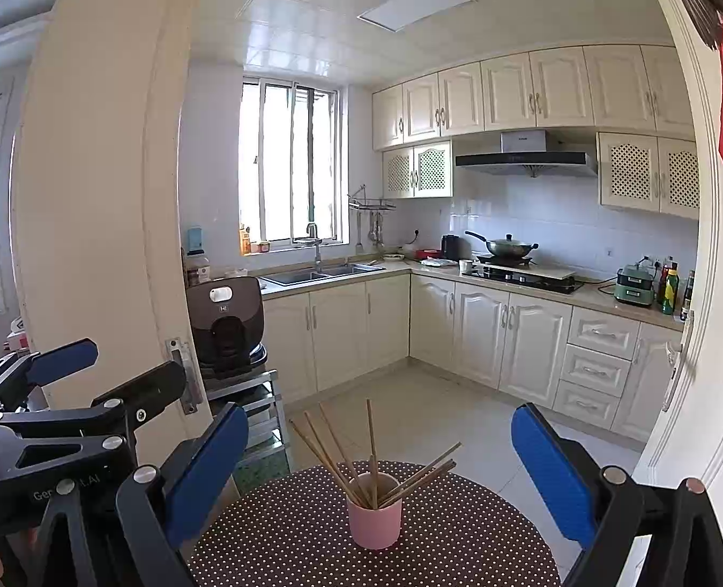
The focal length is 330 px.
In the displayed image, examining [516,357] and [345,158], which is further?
[345,158]

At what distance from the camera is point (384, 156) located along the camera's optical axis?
2.753m

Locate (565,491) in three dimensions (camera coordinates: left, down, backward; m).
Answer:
(-0.058, 0.056, -0.069)

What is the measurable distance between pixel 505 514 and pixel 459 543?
10.4 cm

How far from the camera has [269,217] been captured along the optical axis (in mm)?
2333

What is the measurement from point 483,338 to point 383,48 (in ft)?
6.657

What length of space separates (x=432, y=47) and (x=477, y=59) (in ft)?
1.055

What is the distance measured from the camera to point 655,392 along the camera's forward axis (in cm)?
109.8

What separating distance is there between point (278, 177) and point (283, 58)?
0.918 m

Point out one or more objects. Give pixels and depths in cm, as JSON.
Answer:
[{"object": "kitchen counter", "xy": [596, 301], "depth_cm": 140.4}, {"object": "rack", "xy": [258, 417], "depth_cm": 108.6}, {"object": "cup", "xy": [375, 519], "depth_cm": 37.7}]

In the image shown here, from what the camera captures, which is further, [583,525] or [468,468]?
[468,468]

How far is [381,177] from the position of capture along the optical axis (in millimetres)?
2801

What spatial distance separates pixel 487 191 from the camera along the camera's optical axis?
229.1 centimetres

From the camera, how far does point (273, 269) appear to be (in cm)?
231.0

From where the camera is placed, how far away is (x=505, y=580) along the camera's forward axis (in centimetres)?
29.9

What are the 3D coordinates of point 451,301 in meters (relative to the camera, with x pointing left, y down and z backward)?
(-0.598, 0.052, -2.141)

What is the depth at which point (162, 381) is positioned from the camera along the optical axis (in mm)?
123

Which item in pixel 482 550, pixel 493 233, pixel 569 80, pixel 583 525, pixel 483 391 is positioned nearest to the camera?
pixel 583 525
